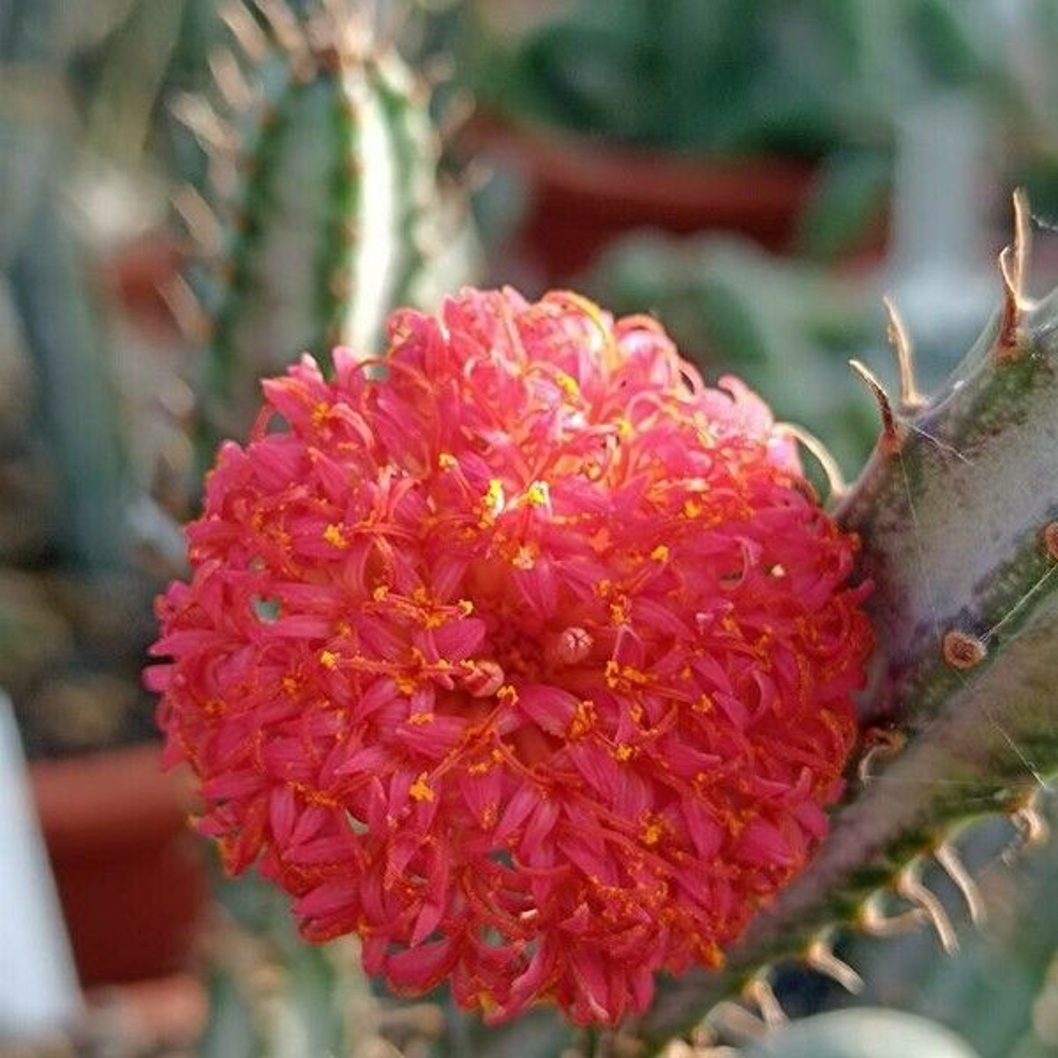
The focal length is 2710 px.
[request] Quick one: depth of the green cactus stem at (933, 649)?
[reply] 11.5 cm.
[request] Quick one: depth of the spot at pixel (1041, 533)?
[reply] 10.9 cm.
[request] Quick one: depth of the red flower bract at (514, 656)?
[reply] 11.4 cm.
